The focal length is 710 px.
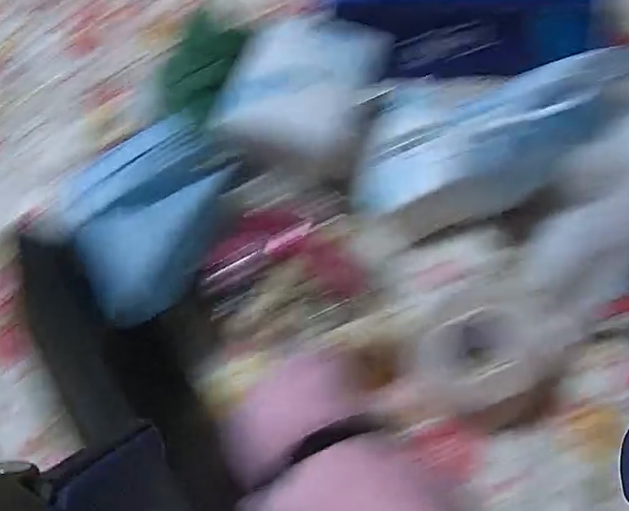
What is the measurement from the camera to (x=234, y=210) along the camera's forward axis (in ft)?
0.97

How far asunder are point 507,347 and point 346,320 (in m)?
0.06

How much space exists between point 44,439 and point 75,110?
0.20m

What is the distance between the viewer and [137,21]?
44.9 cm

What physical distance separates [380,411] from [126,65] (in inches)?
10.99

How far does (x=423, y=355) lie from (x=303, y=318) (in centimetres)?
4.9

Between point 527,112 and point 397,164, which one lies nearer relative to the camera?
point 527,112

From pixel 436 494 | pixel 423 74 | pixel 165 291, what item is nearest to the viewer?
pixel 436 494

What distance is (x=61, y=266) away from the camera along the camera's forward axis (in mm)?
259

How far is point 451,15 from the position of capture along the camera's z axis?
1.132 ft

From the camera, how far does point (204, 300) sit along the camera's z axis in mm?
279

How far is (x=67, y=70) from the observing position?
0.43 m

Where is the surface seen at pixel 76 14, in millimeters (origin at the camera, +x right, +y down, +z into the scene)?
(-172, -168, 466)

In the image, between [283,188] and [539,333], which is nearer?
[539,333]

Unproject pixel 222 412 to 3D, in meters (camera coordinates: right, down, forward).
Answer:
(-0.035, 0.058, 0.262)

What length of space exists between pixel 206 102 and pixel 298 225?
7.9cm

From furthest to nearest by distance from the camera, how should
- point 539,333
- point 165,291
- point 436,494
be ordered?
point 165,291 → point 539,333 → point 436,494

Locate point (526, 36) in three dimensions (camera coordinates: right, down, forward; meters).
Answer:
(0.108, -0.114, 0.346)

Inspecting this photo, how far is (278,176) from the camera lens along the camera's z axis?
11.81 inches

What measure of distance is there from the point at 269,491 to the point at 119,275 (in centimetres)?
9.7

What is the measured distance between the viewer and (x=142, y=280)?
25.7 cm

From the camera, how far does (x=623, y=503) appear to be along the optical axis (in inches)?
8.40

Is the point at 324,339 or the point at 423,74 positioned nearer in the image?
the point at 324,339
